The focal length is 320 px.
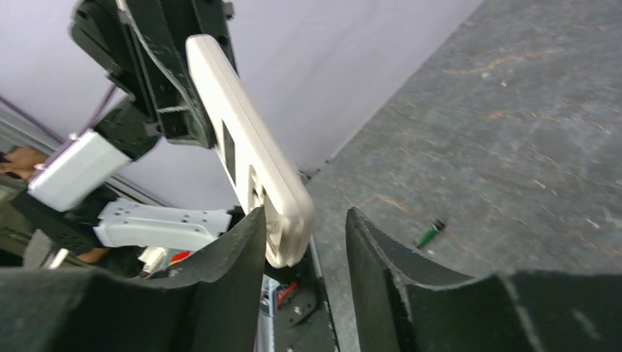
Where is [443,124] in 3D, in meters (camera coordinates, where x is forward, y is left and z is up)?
(0.481, -0.204, 0.080)

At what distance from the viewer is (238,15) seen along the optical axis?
62.1cm

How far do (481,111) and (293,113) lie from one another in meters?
0.41

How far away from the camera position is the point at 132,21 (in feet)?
0.67

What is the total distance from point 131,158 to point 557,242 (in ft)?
1.44

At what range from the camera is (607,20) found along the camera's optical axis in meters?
0.36

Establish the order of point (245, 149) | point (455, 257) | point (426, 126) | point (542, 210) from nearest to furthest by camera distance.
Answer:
point (245, 149) → point (542, 210) → point (455, 257) → point (426, 126)

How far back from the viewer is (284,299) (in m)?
0.52

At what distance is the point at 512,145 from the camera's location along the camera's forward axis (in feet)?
1.20

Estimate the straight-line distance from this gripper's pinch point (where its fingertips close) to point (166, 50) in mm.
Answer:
141

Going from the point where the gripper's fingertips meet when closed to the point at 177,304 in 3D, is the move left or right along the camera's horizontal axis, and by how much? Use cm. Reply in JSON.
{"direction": "left", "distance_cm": 1.6}

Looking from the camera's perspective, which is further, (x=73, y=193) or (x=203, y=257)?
(x=73, y=193)

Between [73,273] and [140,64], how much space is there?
240 millimetres

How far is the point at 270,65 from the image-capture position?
675 millimetres

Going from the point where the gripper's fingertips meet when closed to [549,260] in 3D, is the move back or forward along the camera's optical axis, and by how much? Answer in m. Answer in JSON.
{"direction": "forward", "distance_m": 0.121}

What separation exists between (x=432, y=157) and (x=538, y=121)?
13.5 centimetres

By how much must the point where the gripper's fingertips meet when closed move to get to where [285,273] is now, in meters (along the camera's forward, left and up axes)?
(0.357, 0.036, -0.138)

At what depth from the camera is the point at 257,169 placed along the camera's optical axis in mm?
130

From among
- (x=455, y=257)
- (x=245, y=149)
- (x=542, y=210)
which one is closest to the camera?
(x=245, y=149)

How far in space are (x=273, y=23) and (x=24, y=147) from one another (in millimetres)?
579

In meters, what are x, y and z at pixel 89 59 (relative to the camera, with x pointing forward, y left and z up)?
(0.612, 0.428, 0.229)

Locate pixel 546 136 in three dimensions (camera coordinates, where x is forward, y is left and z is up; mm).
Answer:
(339, -255, 44)

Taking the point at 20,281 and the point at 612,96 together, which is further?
the point at 612,96

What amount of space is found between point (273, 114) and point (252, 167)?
609mm

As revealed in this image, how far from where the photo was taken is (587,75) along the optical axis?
342 millimetres

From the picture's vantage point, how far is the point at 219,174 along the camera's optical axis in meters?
0.78
